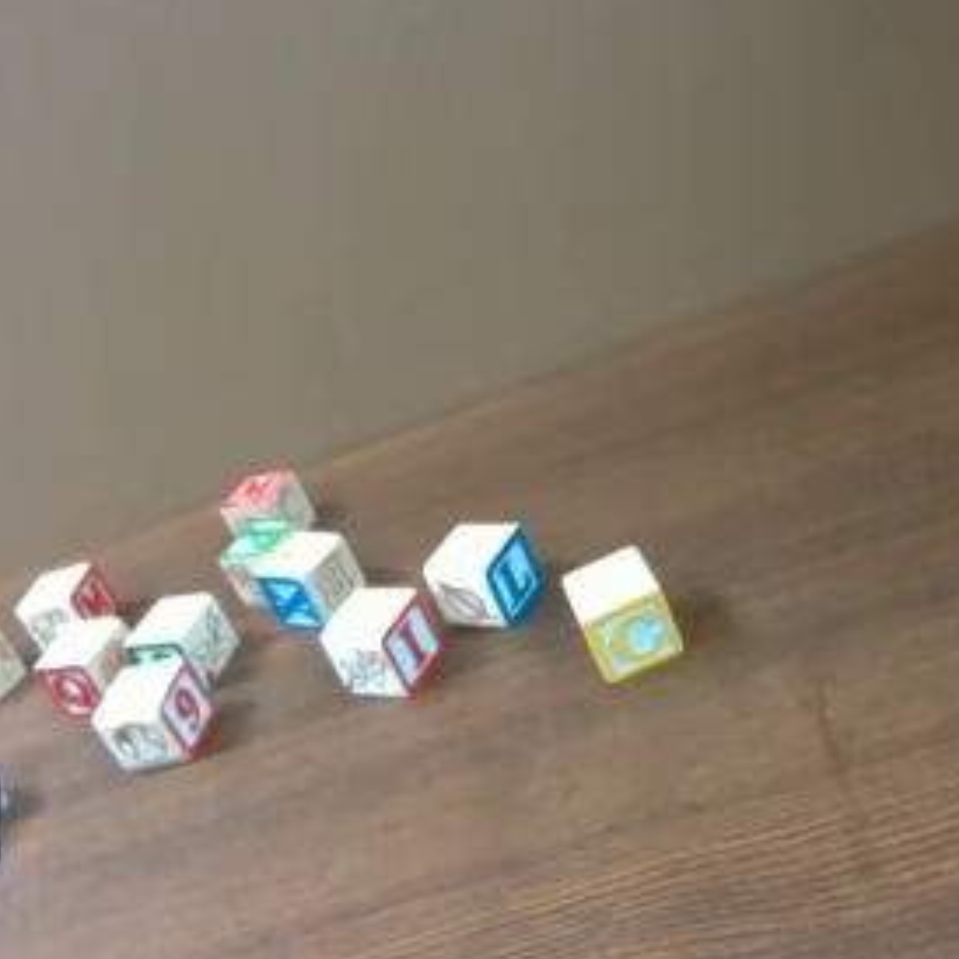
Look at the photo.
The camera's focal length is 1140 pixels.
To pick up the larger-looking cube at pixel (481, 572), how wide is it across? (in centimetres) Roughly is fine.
That'd be about 5 centimetres.
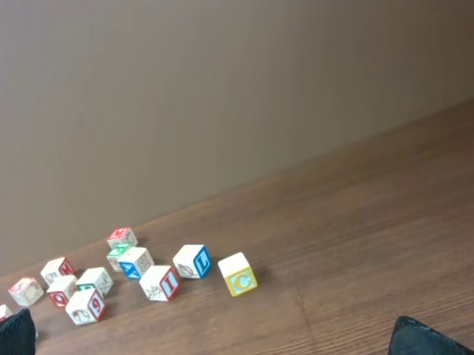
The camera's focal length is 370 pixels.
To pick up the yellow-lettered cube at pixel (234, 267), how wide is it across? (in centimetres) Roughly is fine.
That'd be about 3 centimetres.
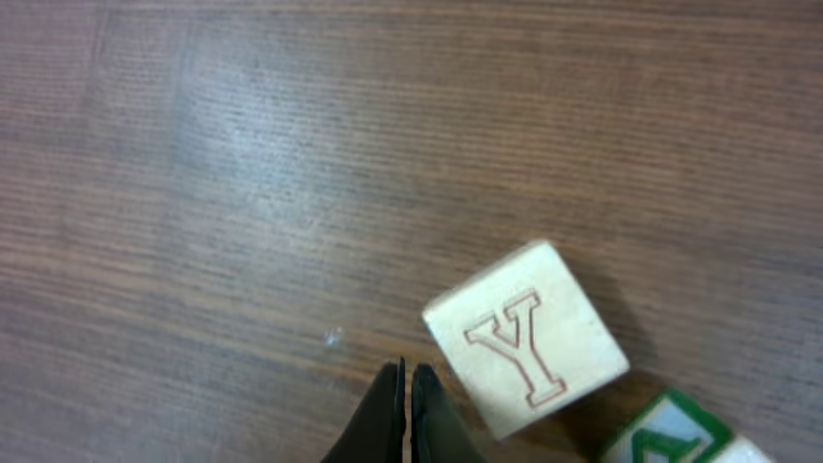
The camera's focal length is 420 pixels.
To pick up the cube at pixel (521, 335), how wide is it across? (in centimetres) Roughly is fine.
That'd be about 3 centimetres.
